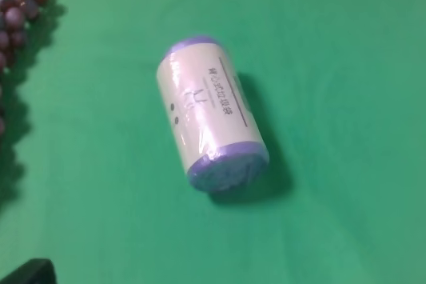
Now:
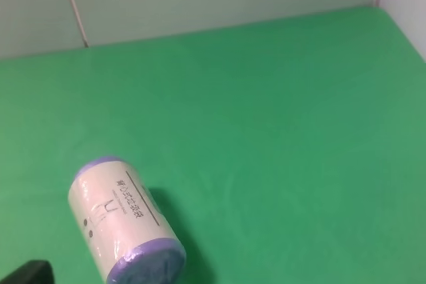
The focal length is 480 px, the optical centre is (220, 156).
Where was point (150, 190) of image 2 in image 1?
[241, 77]
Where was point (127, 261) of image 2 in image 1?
[211, 159]
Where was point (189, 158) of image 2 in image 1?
[287, 43]
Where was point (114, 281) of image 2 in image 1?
[195, 175]
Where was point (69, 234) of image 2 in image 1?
[153, 108]
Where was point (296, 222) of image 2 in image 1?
[391, 140]
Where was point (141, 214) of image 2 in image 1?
[230, 111]
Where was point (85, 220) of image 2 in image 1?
[172, 104]
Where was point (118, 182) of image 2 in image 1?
[210, 70]
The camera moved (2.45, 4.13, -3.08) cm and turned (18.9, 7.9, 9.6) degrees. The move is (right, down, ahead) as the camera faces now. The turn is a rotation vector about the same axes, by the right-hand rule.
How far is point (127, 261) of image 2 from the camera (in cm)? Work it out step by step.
Match in image 1: (211, 159)
Lens distortion: small
Without the rotation = (211, 159) rotated by (-18.9, -7.9, -9.6) degrees = (156, 332)
Parallax in y = 332 - 261 = 71 px
Pixels from centre = 332 - 156 = 176 px
Depth = (focal length · move down - pixels from centre · move ahead) / parallax = (480 · 4.13 - 176 · (-3.08)) / 71 = (1982.4 - (-542.08)) / 71 = 2524.48 / 71 = 35.6 cm
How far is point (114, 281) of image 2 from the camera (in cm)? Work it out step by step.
Match in image 1: (195, 175)
Lens distortion: small
Without the rotation = (195, 175) rotated by (-18.9, -7.9, -9.6) degrees = (141, 354)
Parallax in y = 354 - 281 = 73 px
Pixels from centre = 354 - 156 = 198 px
Depth = (focal length · move down - pixels from centre · move ahead) / parallax = (480 · 4.13 - 198 · (-3.08)) / 73 = (1982.4 - (-609.84)) / 73 = 2592.24 / 73 = 35.5 cm
